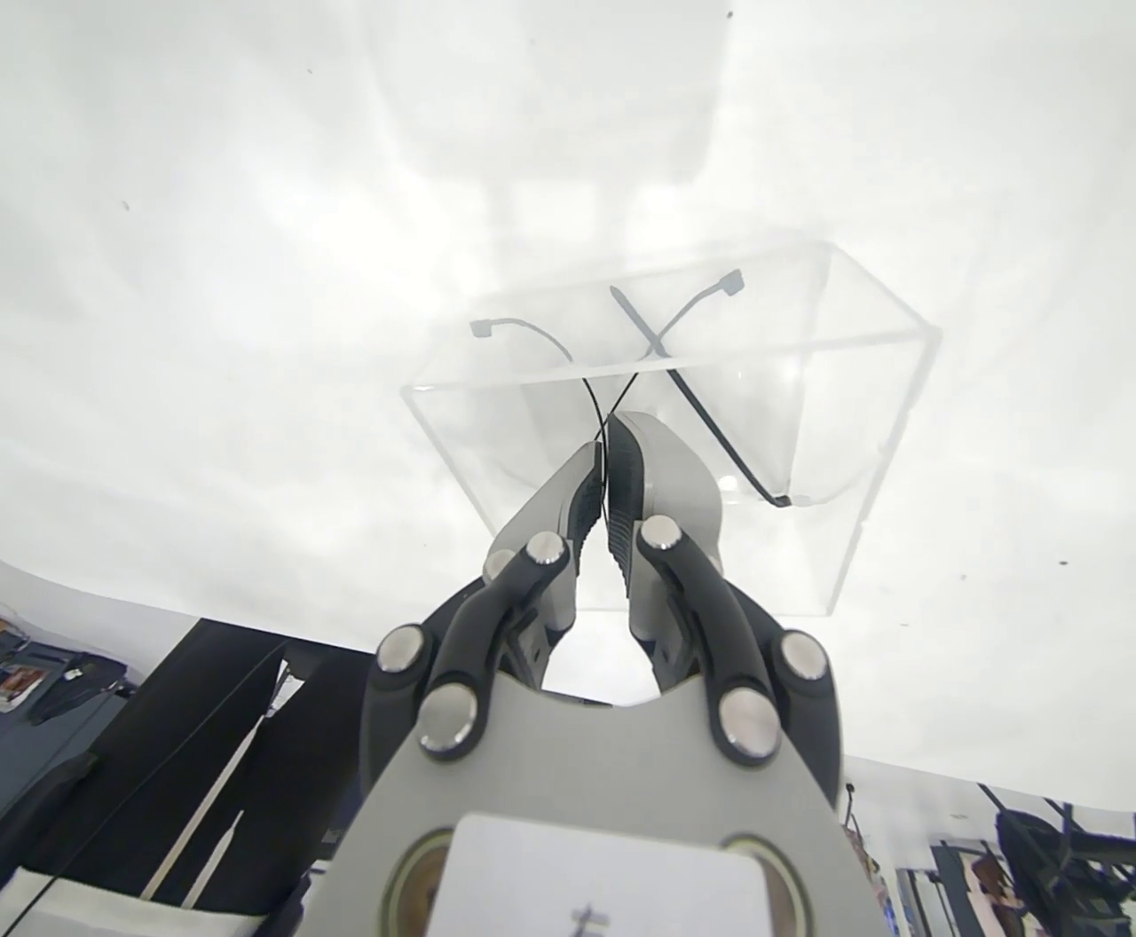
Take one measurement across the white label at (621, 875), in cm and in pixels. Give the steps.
True size ≈ 3.6 cm
Opposite edges: (443, 875), (762, 875)
Apparent size = 762 - 443 = 319 px
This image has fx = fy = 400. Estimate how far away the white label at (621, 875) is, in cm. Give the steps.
Depth = focal length * true size / apparent size = 400 * 3.6 / 319 = 4.5 cm
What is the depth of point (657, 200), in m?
0.087
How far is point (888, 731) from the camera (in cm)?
30.1
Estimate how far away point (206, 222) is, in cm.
10.1
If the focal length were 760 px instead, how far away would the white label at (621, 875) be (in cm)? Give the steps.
Depth = focal length * true size / apparent size = 760 * 3.6 / 319 = 8.6 cm
